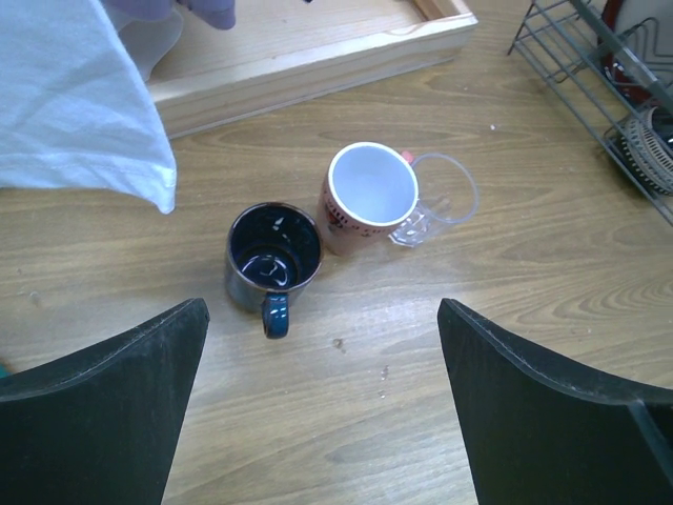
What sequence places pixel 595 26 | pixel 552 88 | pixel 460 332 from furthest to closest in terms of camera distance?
pixel 552 88 → pixel 595 26 → pixel 460 332

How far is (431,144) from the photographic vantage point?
0.440 metres

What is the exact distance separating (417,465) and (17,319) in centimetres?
31.3

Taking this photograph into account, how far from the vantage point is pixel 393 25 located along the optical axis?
48.1 cm

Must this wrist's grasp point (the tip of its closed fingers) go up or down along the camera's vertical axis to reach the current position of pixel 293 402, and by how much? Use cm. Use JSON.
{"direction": "down", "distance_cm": 9.2}

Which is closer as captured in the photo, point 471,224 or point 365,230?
point 365,230

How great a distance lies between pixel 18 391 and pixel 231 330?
25.3 centimetres

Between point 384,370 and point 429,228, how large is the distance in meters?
0.141

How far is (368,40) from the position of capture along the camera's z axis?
1.296 feet

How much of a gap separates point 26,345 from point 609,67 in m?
0.715

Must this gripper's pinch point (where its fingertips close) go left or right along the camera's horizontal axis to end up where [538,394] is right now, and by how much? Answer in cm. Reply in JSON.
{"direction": "right", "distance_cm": 4.3}

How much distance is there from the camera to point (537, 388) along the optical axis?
7.6 cm

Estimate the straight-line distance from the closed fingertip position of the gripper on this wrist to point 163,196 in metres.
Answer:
0.085

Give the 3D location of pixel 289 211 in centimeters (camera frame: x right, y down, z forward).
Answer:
(-3.4, -3.1, 28.2)

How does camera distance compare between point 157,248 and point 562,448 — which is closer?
point 562,448

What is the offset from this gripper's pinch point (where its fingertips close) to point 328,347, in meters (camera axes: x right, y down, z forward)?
(-0.002, 0.054, 0.186)

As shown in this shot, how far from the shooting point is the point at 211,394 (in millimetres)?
300

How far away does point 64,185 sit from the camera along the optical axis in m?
0.177

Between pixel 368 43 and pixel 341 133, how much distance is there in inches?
3.43

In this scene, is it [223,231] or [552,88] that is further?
[552,88]

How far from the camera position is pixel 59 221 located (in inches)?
12.31

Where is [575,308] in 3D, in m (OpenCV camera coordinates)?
(0.241, 0.052, 0.416)

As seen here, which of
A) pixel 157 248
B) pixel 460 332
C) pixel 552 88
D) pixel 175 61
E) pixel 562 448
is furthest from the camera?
pixel 552 88

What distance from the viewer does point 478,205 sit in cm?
42.9

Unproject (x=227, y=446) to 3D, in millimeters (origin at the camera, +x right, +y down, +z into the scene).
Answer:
(-79, 134, 291)

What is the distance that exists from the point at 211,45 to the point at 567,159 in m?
0.419

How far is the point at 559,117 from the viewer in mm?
514
